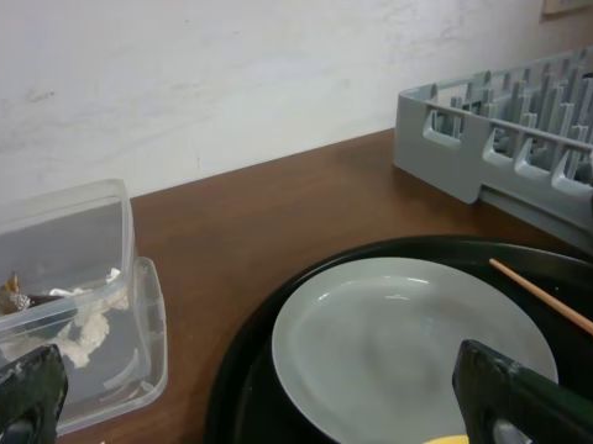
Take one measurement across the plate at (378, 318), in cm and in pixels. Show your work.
True size ≈ 19.4 cm
Opposite edges: (272, 350), (550, 350)
Apparent size = 550 − 272 = 278 px
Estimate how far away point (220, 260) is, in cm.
44.5
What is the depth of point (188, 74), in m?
0.570
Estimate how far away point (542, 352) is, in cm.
27.2
